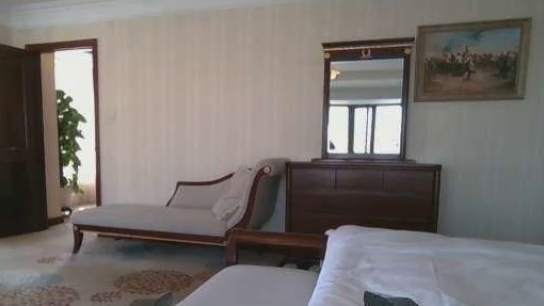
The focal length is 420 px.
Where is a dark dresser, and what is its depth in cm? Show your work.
Location: (331, 193)
Edges: (287, 196), (437, 196)
Size in pixels = 437 − 287 = 150 px
Physical size ≈ 112.1 cm
Depth = focal length × physical size / size in pixels = 420 × 112.1 / 150 = 313.9 cm
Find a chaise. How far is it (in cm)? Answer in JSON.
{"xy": [203, 211], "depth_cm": 374.6}
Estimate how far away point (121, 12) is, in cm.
420.5
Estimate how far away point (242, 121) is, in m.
3.950
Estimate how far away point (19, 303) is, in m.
2.588
